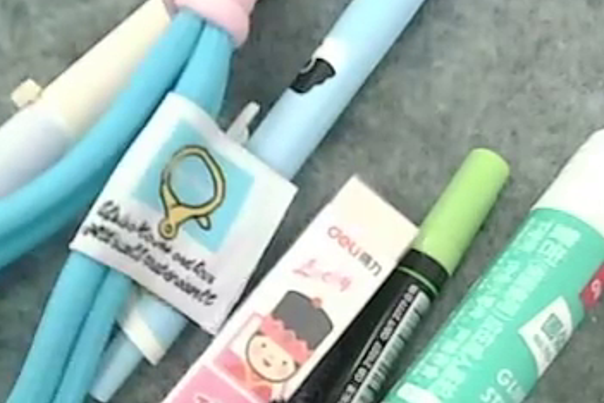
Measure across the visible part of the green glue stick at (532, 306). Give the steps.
True size ≈ 1.8 cm
Edge pixels: (485, 272), (572, 335)
Size in the image = √((572 − 485)² + (335 − 272)²) = 107 px
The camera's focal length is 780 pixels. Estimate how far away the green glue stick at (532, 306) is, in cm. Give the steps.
Distance = focal length × true size / size in the image = 780 × 1.8 / 107 = 13.1 cm
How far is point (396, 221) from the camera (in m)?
0.133
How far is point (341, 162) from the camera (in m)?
0.150
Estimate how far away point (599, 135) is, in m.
0.149
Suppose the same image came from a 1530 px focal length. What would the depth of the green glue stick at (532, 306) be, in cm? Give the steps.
Distance = focal length × true size / size in the image = 1530 × 1.8 / 107 = 25.7 cm
